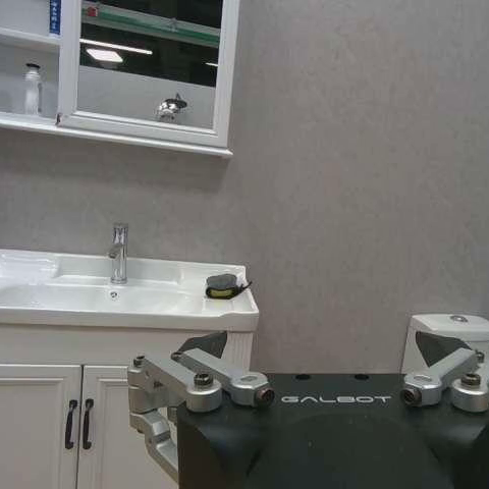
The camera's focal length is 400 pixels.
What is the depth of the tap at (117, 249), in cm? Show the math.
True span ≈ 19.3 cm
Opposite edges: (117, 283), (118, 223)
Span in the image = √((118 − 117)² + (283 − 223)²) = 60 px
Depth = focal length × true span / span in the image = 400 × 19.3 / 60 = 128.7 cm
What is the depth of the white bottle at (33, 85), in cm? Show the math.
True span ≈ 14.2 cm
Opposite edges: (33, 63), (33, 114)
Span in the image = 114 − 63 = 51 px
Depth = focal length × true span / span in the image = 400 × 14.2 / 51 = 111.4 cm
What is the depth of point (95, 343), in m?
0.89
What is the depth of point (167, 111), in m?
1.21
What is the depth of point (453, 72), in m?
1.48
